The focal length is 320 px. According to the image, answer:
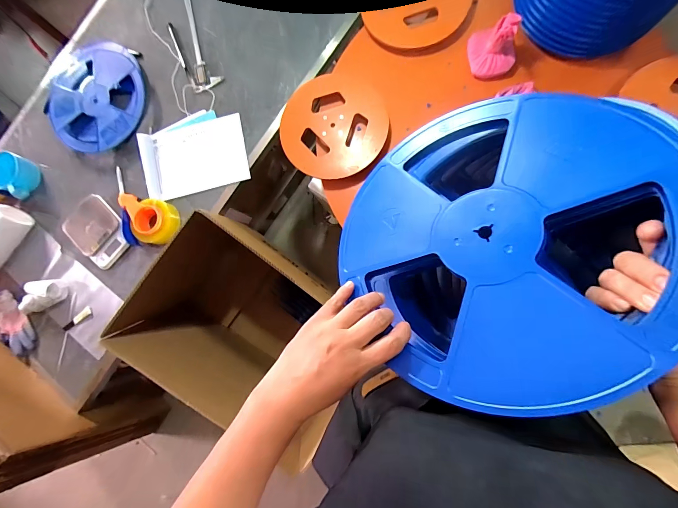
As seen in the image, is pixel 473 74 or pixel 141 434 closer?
pixel 473 74

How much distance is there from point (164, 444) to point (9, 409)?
0.710 meters

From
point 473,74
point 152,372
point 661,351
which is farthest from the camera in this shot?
point 152,372

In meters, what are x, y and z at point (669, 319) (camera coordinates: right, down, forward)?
(0.241, 0.048, 0.235)

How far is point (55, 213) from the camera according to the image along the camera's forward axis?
1.021 m

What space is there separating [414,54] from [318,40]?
0.293 metres

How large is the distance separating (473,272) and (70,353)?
1.139 m

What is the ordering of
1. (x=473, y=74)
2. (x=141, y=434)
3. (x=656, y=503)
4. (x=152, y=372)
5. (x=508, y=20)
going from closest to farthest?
(x=656, y=503)
(x=508, y=20)
(x=473, y=74)
(x=152, y=372)
(x=141, y=434)

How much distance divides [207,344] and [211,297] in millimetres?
176

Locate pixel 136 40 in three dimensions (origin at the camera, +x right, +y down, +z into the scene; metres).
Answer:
(-0.610, -0.647, 0.974)

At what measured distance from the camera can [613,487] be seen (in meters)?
0.194

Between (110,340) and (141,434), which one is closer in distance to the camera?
(110,340)

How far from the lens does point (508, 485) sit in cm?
19.4

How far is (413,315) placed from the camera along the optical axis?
414mm

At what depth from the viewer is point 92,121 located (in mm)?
955

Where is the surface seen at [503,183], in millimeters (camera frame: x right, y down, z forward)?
(170, -73, 333)

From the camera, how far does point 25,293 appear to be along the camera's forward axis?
37.16 inches

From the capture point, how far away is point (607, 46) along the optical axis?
74.5 centimetres

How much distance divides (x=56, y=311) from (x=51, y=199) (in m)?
0.360

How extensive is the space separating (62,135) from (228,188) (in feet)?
1.786

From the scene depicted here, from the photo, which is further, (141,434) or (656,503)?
(141,434)

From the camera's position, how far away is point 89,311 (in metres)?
0.950

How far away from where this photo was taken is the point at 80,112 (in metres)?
0.949
